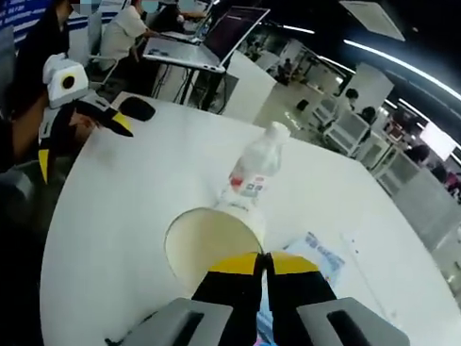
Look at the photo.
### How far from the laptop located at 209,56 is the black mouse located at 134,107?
13.8 in

